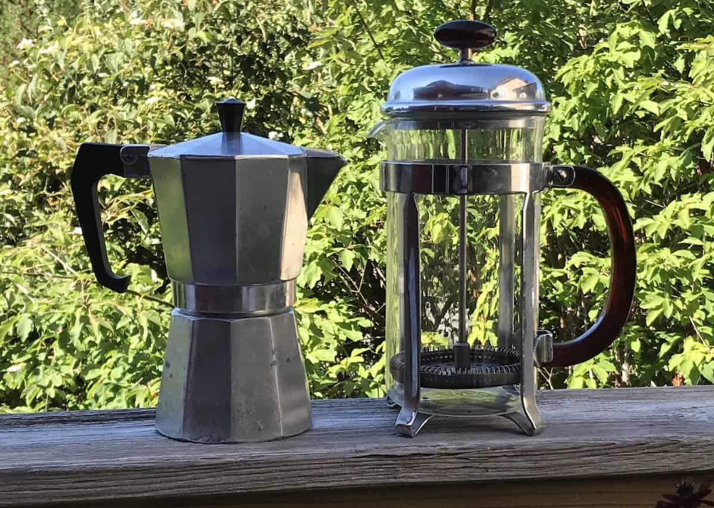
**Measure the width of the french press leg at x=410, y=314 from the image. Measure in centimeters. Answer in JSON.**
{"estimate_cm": 1.2}

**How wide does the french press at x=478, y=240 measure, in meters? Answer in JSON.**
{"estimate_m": 0.155}

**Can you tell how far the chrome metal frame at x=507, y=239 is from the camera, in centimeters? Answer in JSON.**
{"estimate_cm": 87.5}

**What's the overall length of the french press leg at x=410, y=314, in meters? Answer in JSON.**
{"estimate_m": 0.151}

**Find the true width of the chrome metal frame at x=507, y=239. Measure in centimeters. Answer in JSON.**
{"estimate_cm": 8.5}

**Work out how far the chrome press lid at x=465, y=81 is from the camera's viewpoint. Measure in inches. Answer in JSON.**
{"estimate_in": 31.8}

